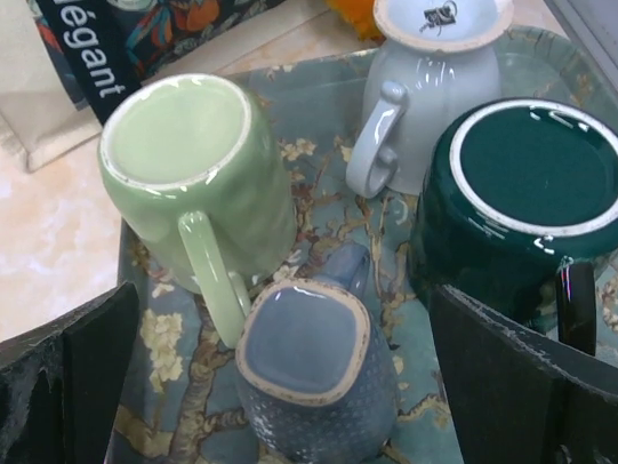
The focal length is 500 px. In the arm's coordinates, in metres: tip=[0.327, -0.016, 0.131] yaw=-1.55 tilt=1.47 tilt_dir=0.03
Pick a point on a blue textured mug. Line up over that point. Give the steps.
Blue textured mug: at (315, 380)
Going straight down, the gripper lands at: (293, 326)
Gap right in the picture ≈ 0.007 m
Gap up in the picture ≈ -0.017 m
Picture right, in the arm's axes = (cos(yaw), sin(yaw)) = (cos(-1.55), sin(-1.55)) = (0.021, -1.000)
Picture up, in the arm's axes = (-sin(yaw), cos(yaw)) = (1.000, 0.021)
Move = gap right · picture right + gap up · picture up = 0.007 · (0.021, -1.000) + (-0.017) · (1.000, 0.021) = (-0.017, -0.007) m
Target = tip + move = (0.327, -0.016) + (-0.017, -0.007) = (0.310, -0.023) m
Length of the move = √((-0.017)² + (-0.007)²) = 0.018 m
Lined up already (within 0.02 m)? 0.018 < 0.02, so yes
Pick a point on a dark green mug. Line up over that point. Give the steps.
Dark green mug: at (530, 202)
Going straight down, the gripper lands at: (293, 326)
Gap right in the picture ≈ 0.090 m
Gap up in the picture ≈ 0.046 m
Picture right, in the arm's axes = (cos(yaw), sin(yaw)) = (cos(-1.55), sin(-1.55)) = (0.021, -1.000)
Picture up, in the arm's axes = (-sin(yaw), cos(yaw)) = (1.000, 0.021)
Move = gap right · picture right + gap up · picture up = 0.090 · (0.021, -1.000) + 0.046 · (1.000, 0.021) = (0.048, -0.089) m
Target = tip + move = (0.327, -0.016) + (0.048, -0.089) = (0.375, -0.105) m
Length of the move = √(0.048² + (-0.089)²) = 0.101 m
Lined up already (within 0.02 m)? 0.101 ≥ 0.02, so no
